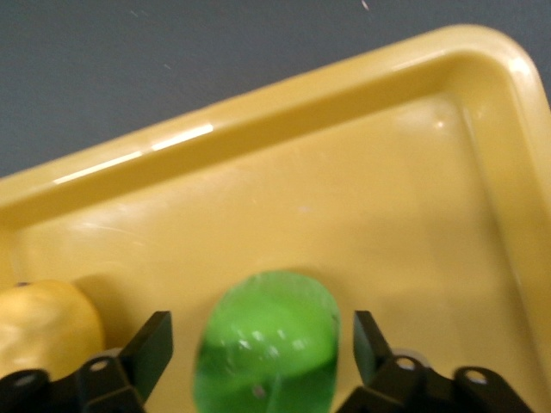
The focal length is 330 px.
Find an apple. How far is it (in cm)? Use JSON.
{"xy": [267, 339], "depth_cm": 13.4}
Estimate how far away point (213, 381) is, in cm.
13.6
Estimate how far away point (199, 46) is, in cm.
19.3
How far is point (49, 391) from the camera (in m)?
0.10
